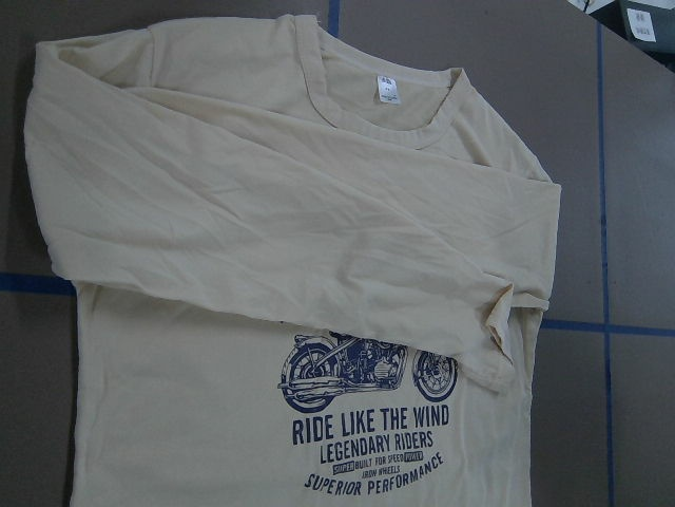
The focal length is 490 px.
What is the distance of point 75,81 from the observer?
0.959 feet

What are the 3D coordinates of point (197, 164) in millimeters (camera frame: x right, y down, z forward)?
(-93, -61, 327)

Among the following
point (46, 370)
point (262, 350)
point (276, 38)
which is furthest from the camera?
point (276, 38)

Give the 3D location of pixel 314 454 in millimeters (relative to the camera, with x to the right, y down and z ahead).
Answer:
(-17, 142, 352)

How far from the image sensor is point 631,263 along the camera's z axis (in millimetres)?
626

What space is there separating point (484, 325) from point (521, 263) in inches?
3.09

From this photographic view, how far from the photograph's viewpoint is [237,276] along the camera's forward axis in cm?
33.1

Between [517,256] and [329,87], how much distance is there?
0.248 meters

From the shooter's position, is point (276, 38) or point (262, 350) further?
point (276, 38)

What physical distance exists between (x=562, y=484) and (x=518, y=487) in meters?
0.076

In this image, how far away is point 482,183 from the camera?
479 millimetres

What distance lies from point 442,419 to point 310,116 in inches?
10.91

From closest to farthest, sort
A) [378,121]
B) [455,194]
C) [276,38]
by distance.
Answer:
1. [276,38]
2. [378,121]
3. [455,194]

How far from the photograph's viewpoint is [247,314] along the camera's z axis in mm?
328

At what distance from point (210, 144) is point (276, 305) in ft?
0.392

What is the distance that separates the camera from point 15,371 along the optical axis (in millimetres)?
263

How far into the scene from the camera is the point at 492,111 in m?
0.501

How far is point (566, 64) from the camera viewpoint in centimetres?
58.9

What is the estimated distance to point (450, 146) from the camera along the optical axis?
46.6cm

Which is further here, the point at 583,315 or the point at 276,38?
the point at 583,315

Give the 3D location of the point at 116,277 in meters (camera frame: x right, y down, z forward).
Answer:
(-0.125, 0.012, 0.278)

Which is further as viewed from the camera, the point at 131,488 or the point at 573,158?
the point at 573,158

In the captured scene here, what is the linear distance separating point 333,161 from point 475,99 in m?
0.189
